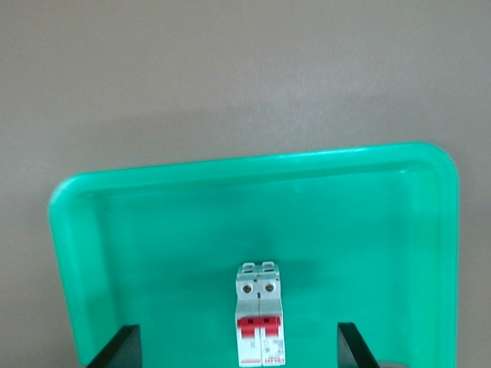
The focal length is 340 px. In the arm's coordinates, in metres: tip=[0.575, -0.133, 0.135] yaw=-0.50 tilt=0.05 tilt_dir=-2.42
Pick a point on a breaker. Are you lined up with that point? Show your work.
Breaker: at (260, 316)
Where the gripper would land: (250, 248)
Gap right in the picture ≈ 0.010 m
Gap up in the picture ≈ -0.035 m
Picture right, in the arm's axes = (cos(yaw), sin(yaw)) = (cos(-0.50), sin(-0.50)) = (0.878, -0.479)
Picture up, in the arm's axes = (-sin(yaw), cos(yaw)) = (0.479, 0.878)
Move = gap right × picture right + gap up × picture up = 0.010 × (0.878, -0.479) + (-0.035) × (0.479, 0.878) = (-0.008, -0.036) m
Target = tip + move = (0.575, -0.133) + (-0.008, -0.036) = (0.567, -0.169) m
Distance to move = √((-0.008)² + (-0.036)²) = 0.037 m
Lined up (within 0.02 m)? 0.037 ≥ 0.02, so no
